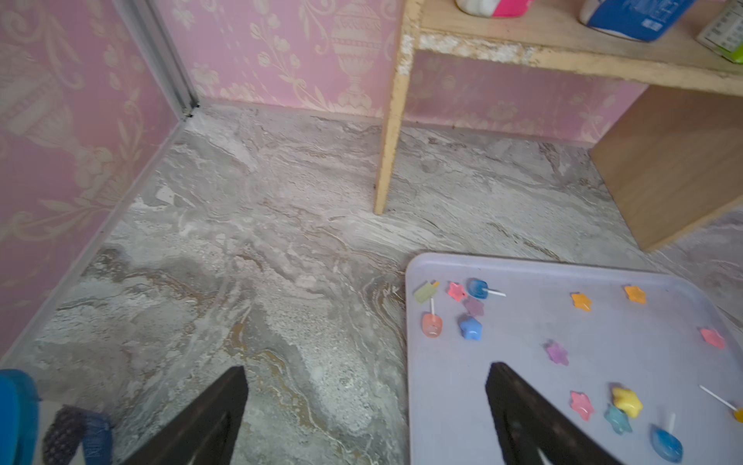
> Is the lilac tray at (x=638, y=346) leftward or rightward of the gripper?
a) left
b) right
b
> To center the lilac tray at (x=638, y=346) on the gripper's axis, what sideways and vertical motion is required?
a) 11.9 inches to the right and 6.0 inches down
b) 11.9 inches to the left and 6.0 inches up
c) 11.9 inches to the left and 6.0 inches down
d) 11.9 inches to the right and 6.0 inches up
a
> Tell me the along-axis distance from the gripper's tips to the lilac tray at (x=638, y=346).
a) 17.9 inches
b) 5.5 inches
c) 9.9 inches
b
